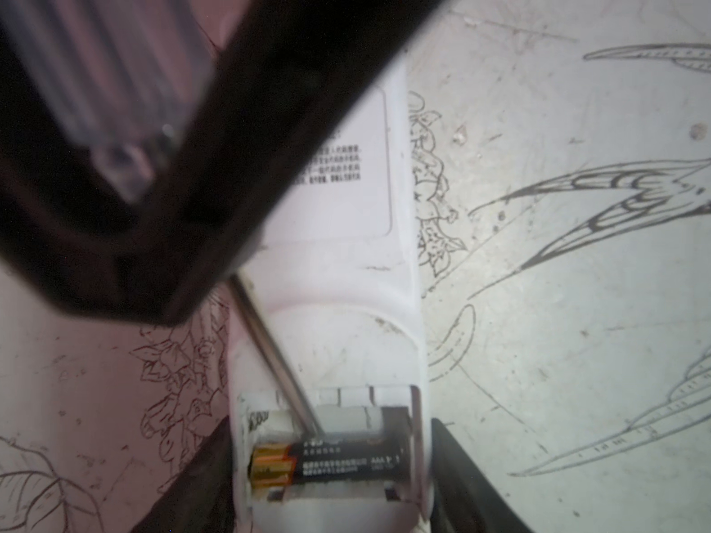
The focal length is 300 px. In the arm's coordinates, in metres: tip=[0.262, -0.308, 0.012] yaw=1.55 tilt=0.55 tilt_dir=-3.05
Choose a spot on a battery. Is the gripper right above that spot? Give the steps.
Battery: at (286, 463)
Going straight down, the gripper lands at: (328, 439)
Gap right in the picture ≈ -0.010 m
Gap up in the picture ≈ -0.001 m
Picture right, in the arm's axes = (cos(yaw), sin(yaw)) = (cos(1.55), sin(1.55)) = (0.021, 1.000)
Picture up, in the arm's axes = (-sin(yaw), cos(yaw)) = (-1.000, 0.021)
Move = gap right × picture right + gap up × picture up = -0.010 × (0.021, 1.000) + (-0.001) × (-1.000, 0.021) = (0.001, -0.010) m
Goal = tip + move = (0.262, -0.308) + (0.001, -0.010) = (0.263, -0.318) m
Distance to move = √(0.001² + (-0.010)²) = 0.010 m
Lined up (within 0.02 m)? 0.010 < 0.02, so yes
